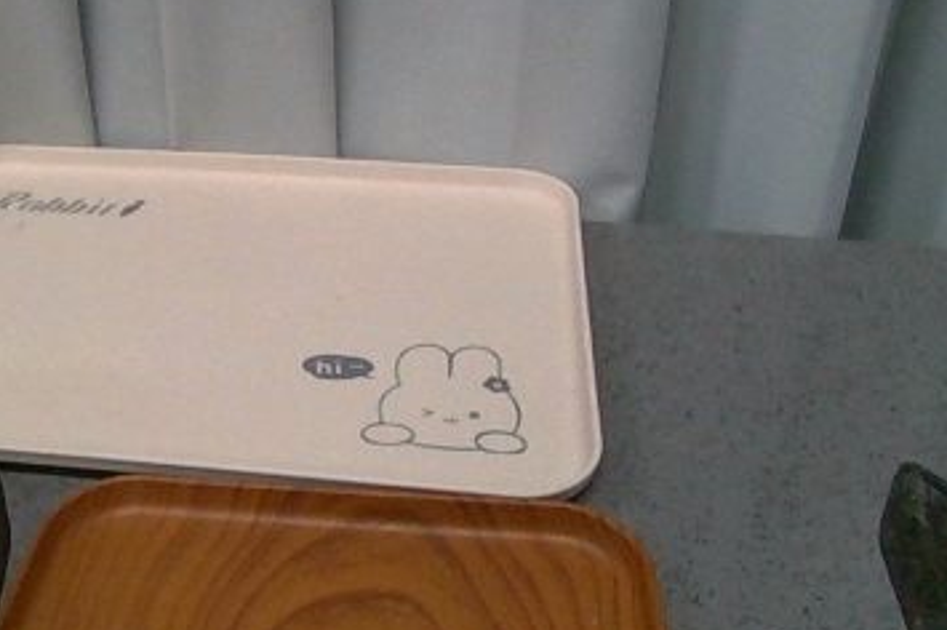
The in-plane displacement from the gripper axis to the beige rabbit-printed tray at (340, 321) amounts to 0.8 cm to the left and 21.5 cm down.
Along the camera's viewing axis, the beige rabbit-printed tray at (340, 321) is 51.1 cm out.
